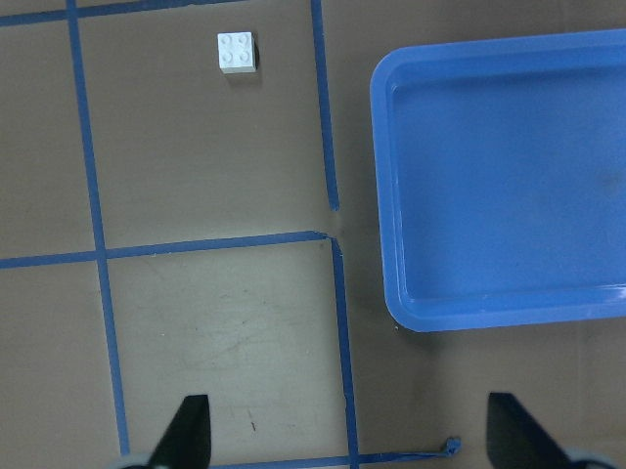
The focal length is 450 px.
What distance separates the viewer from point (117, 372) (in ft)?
1.550

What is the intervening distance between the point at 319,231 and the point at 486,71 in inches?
8.76

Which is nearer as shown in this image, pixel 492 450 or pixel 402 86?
pixel 492 450

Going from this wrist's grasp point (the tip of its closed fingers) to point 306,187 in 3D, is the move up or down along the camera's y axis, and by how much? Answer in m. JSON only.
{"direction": "up", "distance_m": 0.107}

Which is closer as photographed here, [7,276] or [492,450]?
[492,450]

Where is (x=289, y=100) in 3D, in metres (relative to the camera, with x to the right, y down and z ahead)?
(-0.026, -0.135, 0.448)

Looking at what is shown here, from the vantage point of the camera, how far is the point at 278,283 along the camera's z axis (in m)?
0.462

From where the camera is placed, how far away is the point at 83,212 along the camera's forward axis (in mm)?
460

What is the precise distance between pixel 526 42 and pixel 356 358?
1.113ft

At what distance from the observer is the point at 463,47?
16.08 inches

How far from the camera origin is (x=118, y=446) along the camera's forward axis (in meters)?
0.479

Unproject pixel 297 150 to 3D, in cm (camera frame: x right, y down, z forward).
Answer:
(-1.8, -8.5, 45.1)

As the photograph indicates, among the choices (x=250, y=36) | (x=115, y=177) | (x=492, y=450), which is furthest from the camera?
(x=115, y=177)

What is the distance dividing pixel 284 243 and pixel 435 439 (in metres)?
0.258

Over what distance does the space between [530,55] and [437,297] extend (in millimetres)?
243

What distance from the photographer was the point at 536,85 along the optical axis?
440mm

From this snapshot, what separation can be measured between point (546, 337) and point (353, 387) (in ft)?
0.665

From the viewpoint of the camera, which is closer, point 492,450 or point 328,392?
point 492,450

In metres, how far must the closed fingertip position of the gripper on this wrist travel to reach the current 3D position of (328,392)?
0.327

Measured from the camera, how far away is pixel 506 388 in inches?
18.37

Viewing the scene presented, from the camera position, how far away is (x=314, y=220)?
45.6cm

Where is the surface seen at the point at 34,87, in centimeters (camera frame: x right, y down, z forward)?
(-28.0, -14.9, 45.1)

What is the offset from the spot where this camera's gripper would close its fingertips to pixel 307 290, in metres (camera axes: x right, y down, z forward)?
(-0.020, -0.002, 0.302)

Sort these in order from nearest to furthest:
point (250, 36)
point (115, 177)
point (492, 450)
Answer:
point (492, 450), point (250, 36), point (115, 177)

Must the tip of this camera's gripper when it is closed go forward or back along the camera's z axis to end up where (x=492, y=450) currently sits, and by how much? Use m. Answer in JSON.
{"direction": "back", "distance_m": 0.018}

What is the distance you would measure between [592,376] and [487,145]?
0.857ft

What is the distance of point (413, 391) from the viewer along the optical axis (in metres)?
0.469
